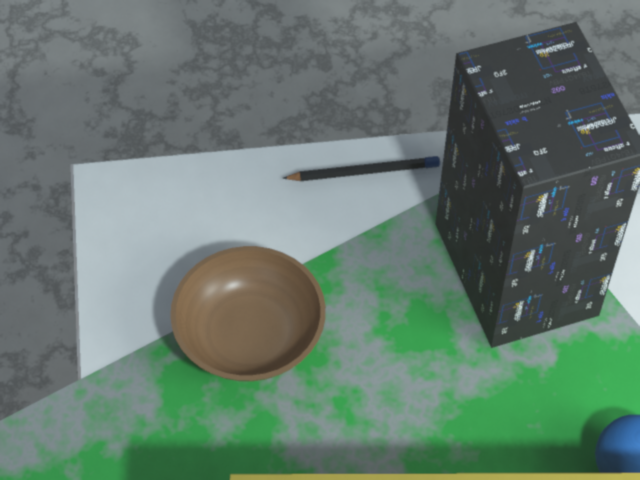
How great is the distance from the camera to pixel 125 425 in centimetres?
86.4

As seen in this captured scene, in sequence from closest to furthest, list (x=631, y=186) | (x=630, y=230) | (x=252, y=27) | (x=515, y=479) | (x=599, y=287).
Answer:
1. (x=515, y=479)
2. (x=631, y=186)
3. (x=599, y=287)
4. (x=630, y=230)
5. (x=252, y=27)

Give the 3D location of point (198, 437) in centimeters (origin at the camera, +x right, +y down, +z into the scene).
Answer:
(-6.7, 10.9, 86.0)

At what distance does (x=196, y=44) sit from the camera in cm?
185.5

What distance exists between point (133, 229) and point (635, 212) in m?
0.303

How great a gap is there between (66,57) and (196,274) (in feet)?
3.303

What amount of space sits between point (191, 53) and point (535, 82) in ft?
3.600

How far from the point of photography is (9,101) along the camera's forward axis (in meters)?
1.807

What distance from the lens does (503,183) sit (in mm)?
785

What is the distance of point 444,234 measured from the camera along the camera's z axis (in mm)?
922

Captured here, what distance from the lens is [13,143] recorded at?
177.5 centimetres

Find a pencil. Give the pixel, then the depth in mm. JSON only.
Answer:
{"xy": [365, 169], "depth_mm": 952}

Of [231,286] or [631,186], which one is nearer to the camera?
[631,186]

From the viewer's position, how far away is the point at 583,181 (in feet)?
2.526

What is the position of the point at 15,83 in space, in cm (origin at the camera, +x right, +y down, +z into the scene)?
(-35.5, -18.3, 182.2)

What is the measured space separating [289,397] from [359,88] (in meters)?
0.985

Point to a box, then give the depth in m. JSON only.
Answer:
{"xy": [535, 182], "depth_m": 0.758}

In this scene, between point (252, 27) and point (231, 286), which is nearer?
point (231, 286)

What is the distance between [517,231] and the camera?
0.789 metres
